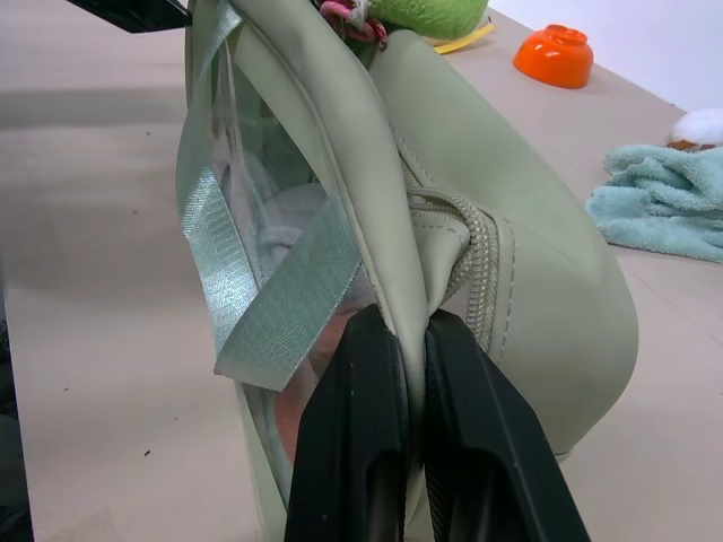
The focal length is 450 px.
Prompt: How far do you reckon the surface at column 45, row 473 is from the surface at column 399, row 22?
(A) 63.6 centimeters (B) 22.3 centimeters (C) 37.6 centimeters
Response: (B)

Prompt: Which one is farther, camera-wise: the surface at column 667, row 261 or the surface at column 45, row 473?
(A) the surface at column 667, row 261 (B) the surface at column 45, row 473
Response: (A)

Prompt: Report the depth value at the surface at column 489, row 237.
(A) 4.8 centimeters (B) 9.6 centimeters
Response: (B)

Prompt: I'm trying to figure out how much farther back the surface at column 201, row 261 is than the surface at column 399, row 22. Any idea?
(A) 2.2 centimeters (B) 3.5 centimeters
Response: (B)

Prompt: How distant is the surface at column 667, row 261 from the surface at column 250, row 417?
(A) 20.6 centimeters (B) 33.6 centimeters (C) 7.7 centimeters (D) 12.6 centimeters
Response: (B)

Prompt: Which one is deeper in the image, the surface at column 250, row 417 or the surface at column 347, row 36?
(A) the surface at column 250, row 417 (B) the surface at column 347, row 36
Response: (A)

